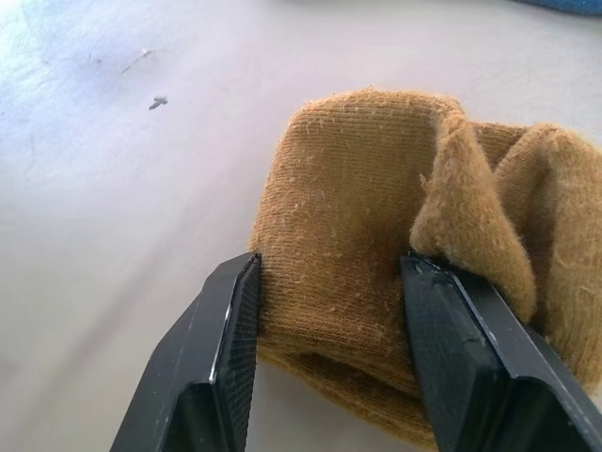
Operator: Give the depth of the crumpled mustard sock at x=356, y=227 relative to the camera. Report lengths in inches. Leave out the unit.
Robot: 3.7
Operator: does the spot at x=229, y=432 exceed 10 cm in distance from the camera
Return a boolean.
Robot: false
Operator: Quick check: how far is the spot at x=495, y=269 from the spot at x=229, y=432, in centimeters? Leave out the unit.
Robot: 5.6
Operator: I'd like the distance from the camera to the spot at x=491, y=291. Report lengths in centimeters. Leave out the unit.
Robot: 6.7
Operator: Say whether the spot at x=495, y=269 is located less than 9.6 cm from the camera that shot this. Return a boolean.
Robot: true
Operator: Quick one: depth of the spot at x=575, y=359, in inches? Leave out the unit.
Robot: 2.8
